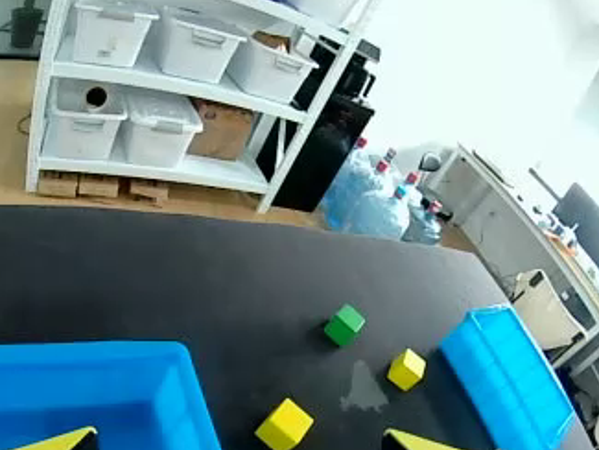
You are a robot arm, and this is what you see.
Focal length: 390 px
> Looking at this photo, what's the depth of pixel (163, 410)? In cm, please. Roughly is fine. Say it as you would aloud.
twenty-four centimetres
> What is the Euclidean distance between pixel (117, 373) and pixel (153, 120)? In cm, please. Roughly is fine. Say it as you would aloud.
one hundred thirty-one centimetres
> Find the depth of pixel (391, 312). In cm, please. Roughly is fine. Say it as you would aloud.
fifty-two centimetres
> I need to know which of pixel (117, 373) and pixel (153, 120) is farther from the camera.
pixel (153, 120)
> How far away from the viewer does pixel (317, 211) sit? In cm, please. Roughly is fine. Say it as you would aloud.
two hundred seventeen centimetres
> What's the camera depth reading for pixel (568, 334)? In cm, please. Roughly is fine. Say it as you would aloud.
one hundred fifty-eight centimetres
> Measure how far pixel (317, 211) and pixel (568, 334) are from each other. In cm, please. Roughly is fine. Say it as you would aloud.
one hundred fifty-two centimetres
